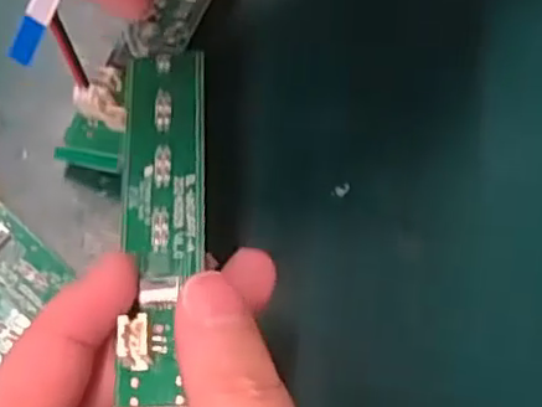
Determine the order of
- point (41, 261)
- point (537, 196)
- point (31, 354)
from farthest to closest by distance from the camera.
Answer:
point (537, 196), point (41, 261), point (31, 354)

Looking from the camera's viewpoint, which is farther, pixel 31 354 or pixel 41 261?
pixel 41 261

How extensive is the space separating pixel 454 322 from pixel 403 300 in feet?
0.047

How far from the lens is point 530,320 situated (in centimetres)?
21.5

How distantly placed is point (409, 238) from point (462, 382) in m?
0.041

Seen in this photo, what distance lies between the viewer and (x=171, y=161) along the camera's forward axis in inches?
6.68

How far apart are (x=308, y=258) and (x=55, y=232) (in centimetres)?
6.9

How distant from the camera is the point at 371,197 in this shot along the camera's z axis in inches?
8.74

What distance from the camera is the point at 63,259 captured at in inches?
7.96

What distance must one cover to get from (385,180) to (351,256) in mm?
23

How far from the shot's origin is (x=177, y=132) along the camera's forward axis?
17.4cm

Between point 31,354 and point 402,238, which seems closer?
point 31,354

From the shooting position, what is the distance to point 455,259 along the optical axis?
0.220 metres

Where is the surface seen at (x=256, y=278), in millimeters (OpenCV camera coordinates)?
(-3, 16, 161)

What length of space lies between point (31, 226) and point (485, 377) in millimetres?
127

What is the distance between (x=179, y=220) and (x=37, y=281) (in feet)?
0.185

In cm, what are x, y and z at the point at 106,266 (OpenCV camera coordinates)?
(-3.2, 1.2, 14.9)

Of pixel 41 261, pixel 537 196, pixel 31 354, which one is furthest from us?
pixel 537 196

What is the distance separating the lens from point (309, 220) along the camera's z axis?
220mm

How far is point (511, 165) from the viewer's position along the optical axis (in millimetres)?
222

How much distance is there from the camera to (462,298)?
0.712 ft

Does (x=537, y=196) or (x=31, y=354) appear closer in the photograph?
(x=31, y=354)

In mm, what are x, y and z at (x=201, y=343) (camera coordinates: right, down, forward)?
(-12, 25, 137)
